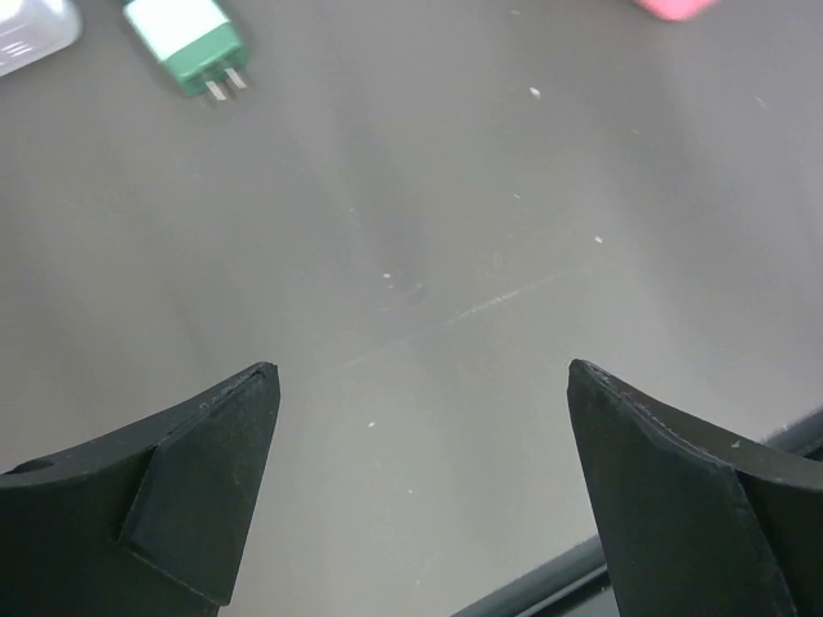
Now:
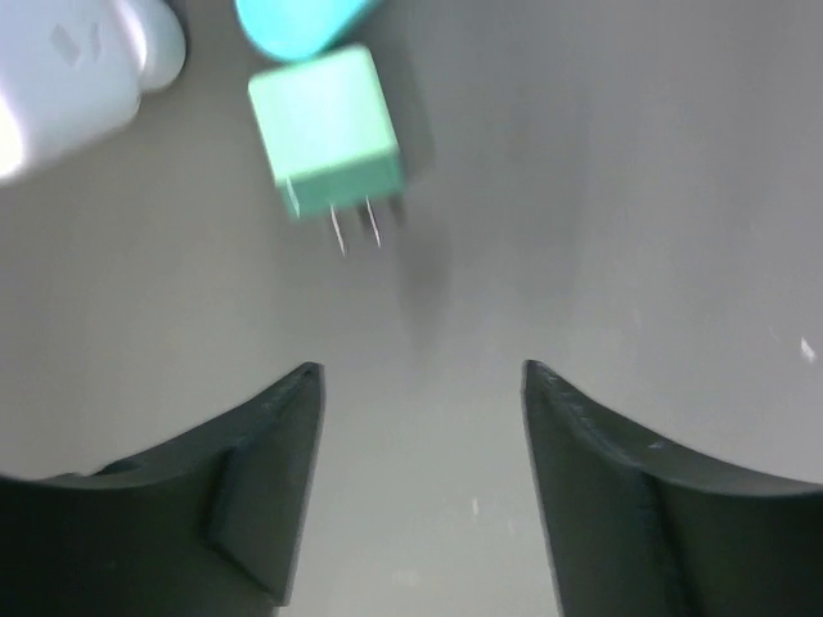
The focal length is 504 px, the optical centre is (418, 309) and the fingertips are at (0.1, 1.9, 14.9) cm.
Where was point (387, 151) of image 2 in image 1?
[225, 21]
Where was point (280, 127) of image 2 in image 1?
[154, 25]
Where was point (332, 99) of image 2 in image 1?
[181, 1]
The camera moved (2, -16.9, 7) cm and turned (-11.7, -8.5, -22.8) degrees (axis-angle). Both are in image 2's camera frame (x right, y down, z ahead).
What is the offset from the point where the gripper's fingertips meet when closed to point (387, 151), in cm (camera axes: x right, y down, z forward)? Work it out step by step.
In image 1: (225, 21)
Lens distortion: small
With the camera's turn undone = (225, 21) rotated by (11.7, 8.5, 22.8) degrees = (443, -170)
Parallax in y = -170 − 151 = -321 px
Pixels from centre = -170 − 309 = -479 px
Depth = (focal length × move down − pixels from centre × move ahead) ÷ parallax = (504 × (-16.9) − (-479) × 7) ÷ (-321) = (-8517.6 − (-3353)) ÷ (-321) = -5164.6 ÷ (-321) = 16.1 cm
Right of the camera = (x − centre x) × depth ÷ focal length = (387 − 418) × 16.1 ÷ 504 = -1.0 cm
Down from the camera = (y − centre y) × depth ÷ focal length = (151 − 309) × 16.1 ÷ 504 = -5.0 cm
From the fingertips = (right, down, depth) − fingertips = (-1.0, -5.0, 16.1) − (0.1, 1.9, 14.9) = (-1.1, -6.9, 1.2) cm
Between the fingers? no
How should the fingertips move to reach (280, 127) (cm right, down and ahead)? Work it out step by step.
In image 1: (154, 25)
Lens distortion: small
With the camera's turn undone = (154, 25) rotated by (11.7, 8.5, 22.8) degrees = (369, -189)
Parallax in y = -189 − 127 = -316 px
Pixels from centre = -189 − 309 = -498 px
Depth = (focal length × move down − pixels from centre × move ahead) ÷ parallax = (504 × (-16.9) − (-498) × 7) ÷ (-316) = (-8517.6 − (-3486)) ÷ (-316) = -5031.6 ÷ (-316) = 15.9 cm
Right of the camera = (x − centre x) × depth ÷ focal length = (280 − 418) × 15.9 ÷ 504 = -4.4 cm
Down from the camera = (y − centre y) × depth ÷ focal length = (127 − 309) × 15.9 ÷ 504 = -5.7 cm
From the fingertips = (right, down, depth) − fingertips = (-4.4, -5.7, 15.9) − (0.1, 1.9, 14.9) = (-4.5, -7.6, 1.0) cm
Between the fingers? no
